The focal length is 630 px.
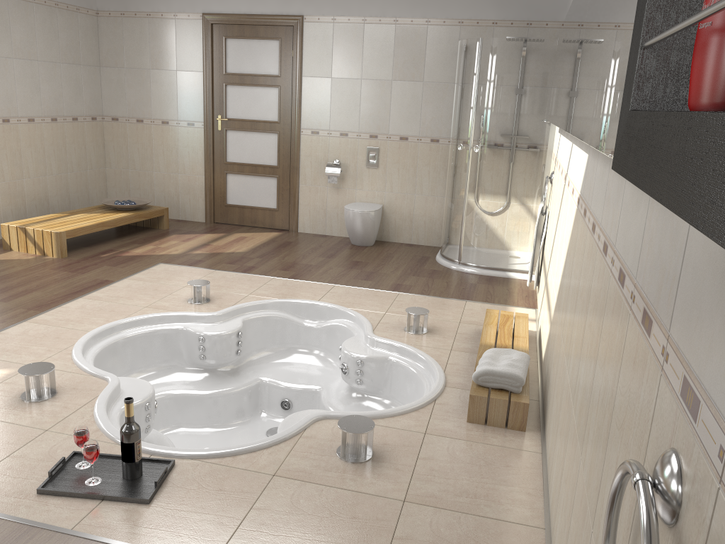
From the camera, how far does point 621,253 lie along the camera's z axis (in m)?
1.40

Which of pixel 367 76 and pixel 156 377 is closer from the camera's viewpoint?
pixel 156 377

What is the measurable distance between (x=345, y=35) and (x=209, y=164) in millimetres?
1960

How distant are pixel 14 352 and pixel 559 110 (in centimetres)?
307

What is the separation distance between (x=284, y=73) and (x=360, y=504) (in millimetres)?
4973

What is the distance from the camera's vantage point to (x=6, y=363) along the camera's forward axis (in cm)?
318

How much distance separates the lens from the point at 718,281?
2.44 feet

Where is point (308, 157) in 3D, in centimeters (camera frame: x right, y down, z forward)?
(-55, -116, 639)

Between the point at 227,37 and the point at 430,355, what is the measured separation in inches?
170

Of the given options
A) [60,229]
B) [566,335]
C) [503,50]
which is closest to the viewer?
[566,335]

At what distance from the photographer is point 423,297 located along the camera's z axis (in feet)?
15.2

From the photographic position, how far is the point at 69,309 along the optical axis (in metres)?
4.00

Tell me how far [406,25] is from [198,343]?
3656 mm

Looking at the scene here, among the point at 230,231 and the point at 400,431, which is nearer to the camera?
the point at 400,431

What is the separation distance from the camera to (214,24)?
6311mm

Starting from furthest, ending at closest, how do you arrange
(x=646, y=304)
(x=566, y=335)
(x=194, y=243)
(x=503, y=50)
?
(x=194, y=243)
(x=503, y=50)
(x=566, y=335)
(x=646, y=304)

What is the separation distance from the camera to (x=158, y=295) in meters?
4.35

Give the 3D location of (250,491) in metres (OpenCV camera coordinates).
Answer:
(-0.40, 0.79, 2.26)

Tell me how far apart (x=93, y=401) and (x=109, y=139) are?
481cm

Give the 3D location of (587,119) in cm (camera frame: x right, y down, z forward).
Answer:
(60, -41, 167)

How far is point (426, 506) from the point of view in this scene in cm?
223

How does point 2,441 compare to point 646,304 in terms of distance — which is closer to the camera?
point 646,304

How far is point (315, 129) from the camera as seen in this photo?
6.30 m
